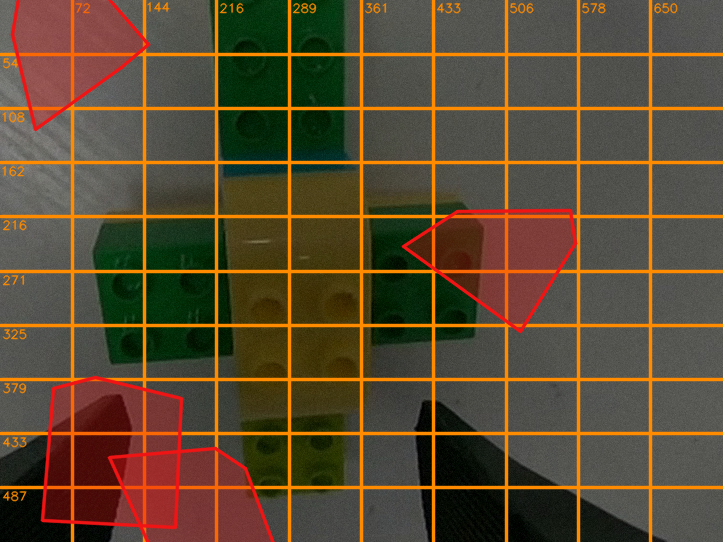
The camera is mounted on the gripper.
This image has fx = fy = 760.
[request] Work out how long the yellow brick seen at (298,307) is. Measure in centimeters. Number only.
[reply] 5.9
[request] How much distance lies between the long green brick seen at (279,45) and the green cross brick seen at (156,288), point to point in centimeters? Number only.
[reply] 6.6
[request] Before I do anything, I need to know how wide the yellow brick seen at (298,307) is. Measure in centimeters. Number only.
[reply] 3.1
